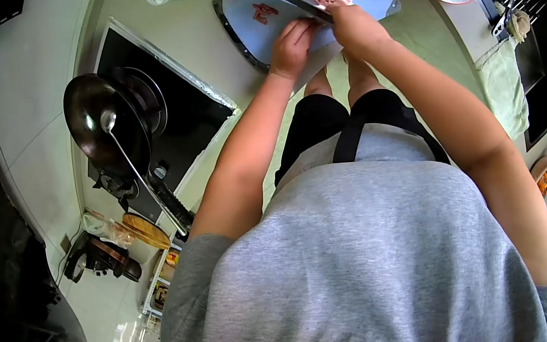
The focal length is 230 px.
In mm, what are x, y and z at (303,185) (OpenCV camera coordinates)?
(28, 14, 217)

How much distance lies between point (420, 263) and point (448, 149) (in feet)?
0.597

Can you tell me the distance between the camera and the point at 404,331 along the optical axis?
0.357ft

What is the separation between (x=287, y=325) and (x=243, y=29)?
0.480 metres

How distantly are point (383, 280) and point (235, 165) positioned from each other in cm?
27.2

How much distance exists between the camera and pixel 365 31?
0.269 meters

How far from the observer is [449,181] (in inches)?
6.34

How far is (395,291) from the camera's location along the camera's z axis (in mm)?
130

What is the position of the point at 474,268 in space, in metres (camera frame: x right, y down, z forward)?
(0.142, 0.075, 0.107)

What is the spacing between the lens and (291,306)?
0.502 feet

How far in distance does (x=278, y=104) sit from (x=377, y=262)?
32.2 centimetres

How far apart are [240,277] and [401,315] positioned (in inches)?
5.02

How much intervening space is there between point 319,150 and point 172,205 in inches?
14.20

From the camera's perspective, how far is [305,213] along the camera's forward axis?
0.185 metres

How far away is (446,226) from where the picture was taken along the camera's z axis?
5.40 inches

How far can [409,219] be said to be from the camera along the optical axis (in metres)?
0.161

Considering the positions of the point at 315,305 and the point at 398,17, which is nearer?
the point at 315,305

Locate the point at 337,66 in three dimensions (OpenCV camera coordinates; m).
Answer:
(0.353, -0.583, 1.163)

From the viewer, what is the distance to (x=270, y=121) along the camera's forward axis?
0.388 metres
